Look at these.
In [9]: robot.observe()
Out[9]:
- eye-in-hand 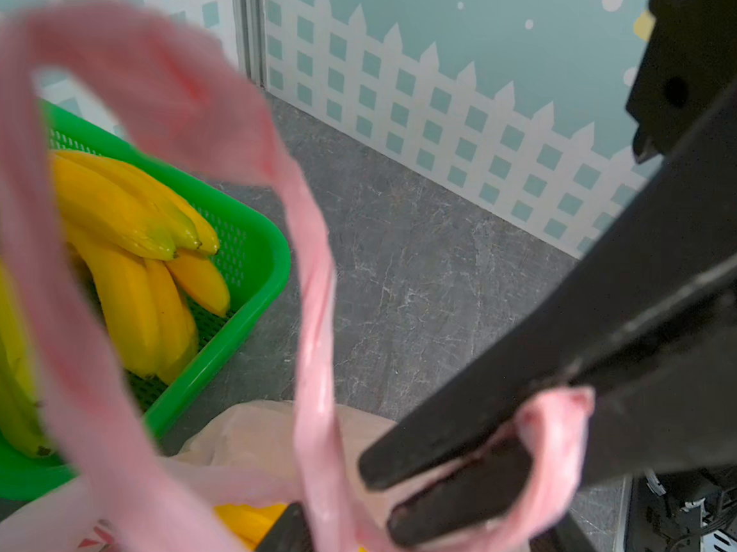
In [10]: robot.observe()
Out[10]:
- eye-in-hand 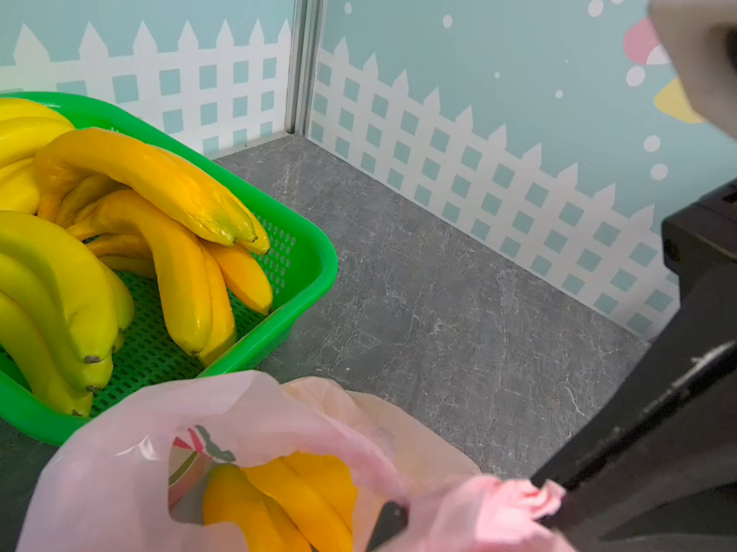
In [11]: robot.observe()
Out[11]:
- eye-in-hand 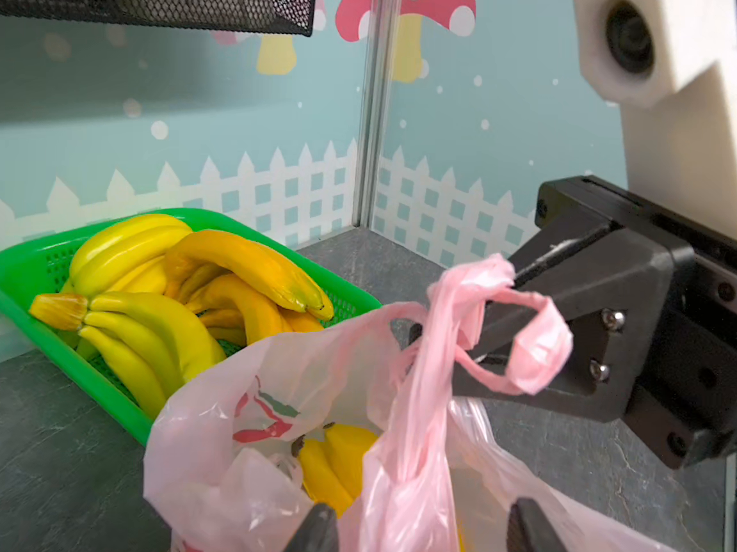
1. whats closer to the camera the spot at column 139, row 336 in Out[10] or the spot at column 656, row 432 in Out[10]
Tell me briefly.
Looks like the spot at column 656, row 432 in Out[10].
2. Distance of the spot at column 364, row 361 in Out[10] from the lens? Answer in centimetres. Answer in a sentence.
The depth is 46 cm.
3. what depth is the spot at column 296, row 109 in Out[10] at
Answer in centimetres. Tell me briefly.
84 cm, roughly.
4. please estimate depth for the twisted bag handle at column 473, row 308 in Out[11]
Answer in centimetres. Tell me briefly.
About 12 cm from the camera.
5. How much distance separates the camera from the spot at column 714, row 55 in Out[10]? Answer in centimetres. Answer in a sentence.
It's 6 cm away.
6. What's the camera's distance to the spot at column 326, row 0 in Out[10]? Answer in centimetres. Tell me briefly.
Depth: 74 cm.
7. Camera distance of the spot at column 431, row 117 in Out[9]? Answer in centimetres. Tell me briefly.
About 68 cm.
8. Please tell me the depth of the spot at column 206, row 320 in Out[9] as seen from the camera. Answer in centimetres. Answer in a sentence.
The camera is 46 cm from the spot at column 206, row 320 in Out[9].
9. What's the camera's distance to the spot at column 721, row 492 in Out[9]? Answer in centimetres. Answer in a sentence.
I'd say 38 cm.
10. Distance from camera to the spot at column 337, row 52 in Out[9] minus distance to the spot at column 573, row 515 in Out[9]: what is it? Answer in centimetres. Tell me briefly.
by 33 cm
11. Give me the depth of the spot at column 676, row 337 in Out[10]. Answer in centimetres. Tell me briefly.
Maybe 10 cm.
